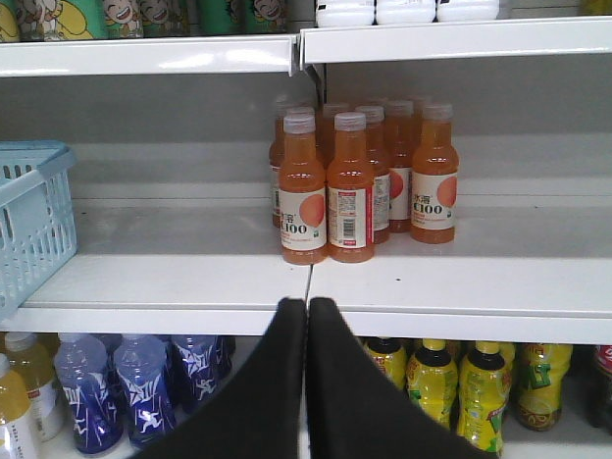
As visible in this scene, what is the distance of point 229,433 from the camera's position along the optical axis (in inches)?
2.54

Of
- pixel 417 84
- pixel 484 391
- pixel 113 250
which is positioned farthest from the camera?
pixel 417 84

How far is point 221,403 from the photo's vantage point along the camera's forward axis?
0.073m

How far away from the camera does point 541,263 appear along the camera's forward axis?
0.641 meters

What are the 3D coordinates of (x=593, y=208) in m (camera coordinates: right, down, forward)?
(0.479, -0.035, 0.811)

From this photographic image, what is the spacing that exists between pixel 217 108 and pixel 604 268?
629mm

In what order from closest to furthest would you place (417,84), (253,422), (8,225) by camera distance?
(253,422) → (8,225) → (417,84)

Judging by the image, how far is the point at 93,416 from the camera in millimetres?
731

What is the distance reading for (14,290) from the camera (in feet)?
1.873

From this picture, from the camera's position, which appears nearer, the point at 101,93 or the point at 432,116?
the point at 432,116

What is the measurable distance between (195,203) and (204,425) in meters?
0.851

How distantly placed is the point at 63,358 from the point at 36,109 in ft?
1.475

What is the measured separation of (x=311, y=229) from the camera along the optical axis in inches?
25.37

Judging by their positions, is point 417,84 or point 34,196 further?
point 417,84

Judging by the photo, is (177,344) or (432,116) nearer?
(432,116)

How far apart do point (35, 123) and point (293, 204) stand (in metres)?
0.552

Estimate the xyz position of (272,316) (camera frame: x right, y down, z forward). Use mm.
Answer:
(-40, 101, 568)

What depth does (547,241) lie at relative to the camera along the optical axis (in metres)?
0.700

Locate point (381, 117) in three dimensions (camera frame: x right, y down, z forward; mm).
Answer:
(103, -155, 661)

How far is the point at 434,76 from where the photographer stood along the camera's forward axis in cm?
78.3

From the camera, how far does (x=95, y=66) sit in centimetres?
46.7

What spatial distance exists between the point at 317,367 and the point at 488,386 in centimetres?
62.8

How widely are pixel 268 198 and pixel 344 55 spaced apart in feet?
1.530
